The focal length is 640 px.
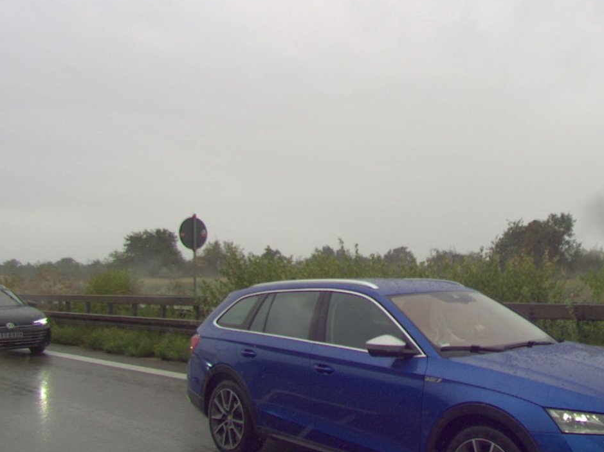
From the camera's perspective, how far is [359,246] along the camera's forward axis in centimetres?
1041

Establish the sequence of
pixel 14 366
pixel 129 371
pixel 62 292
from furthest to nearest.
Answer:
pixel 62 292, pixel 14 366, pixel 129 371

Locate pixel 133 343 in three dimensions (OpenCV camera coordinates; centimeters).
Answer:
(-344, 241, 1409)

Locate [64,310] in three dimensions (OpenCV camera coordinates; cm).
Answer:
(-631, 228, 1871)

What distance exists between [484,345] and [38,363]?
1169 cm

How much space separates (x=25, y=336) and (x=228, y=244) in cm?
527

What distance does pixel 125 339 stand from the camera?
14.2m

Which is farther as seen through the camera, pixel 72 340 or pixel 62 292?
pixel 62 292

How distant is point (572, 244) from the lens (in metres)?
73.9

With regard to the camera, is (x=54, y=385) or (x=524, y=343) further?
(x=54, y=385)

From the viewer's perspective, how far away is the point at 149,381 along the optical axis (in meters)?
10.5

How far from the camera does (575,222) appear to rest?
73.6m

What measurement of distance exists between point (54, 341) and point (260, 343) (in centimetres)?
1325

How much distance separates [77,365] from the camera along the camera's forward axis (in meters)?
12.9

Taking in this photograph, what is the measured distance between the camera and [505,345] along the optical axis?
440 centimetres

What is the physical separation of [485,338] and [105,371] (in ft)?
29.4

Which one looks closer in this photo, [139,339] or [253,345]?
[253,345]

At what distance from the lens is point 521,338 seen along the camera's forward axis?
5007 mm

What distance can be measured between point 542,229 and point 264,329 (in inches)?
2915

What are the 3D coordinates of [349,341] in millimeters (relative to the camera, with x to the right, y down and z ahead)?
(322, 751, 4268)

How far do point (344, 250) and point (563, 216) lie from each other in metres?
71.7

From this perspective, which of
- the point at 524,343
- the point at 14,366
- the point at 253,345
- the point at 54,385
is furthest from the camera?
the point at 14,366

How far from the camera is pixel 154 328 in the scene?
1409cm
